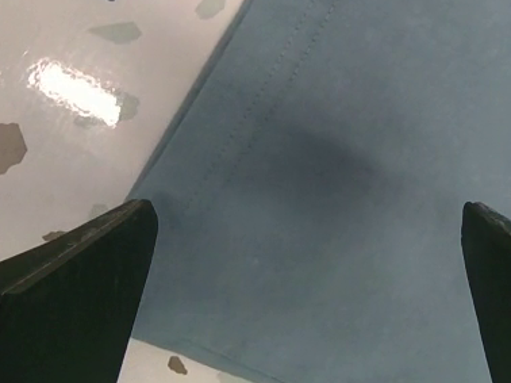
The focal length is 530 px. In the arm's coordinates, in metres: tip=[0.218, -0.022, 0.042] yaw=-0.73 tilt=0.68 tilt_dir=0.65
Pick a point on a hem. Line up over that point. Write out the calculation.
Hem: pixel (260, 89)
Where the gripper would land: (296, 181)
Gap right in the picture ~ -0.012 m
Gap up in the picture ~ 0.031 m
Picture right, in the arm's axes = (cos(yaw), sin(yaw)) = (cos(-0.73), sin(-0.73)) = (0.745, -0.667)
Picture up, in the arm's axes = (-sin(yaw), cos(yaw)) = (0.667, 0.745)
Move = gap right * picture right + gap up * picture up = -0.012 * (0.745, -0.667) + 0.031 * (0.667, 0.745) = (0.012, 0.031) m
Target = tip + move = (0.218, -0.022) + (0.012, 0.031) = (0.230, 0.009) m
Distance to move = sqrt(0.012**2 + 0.031**2) = 0.033 m
Already lined up (within 0.02 m)? 0.033 >= 0.02, so no
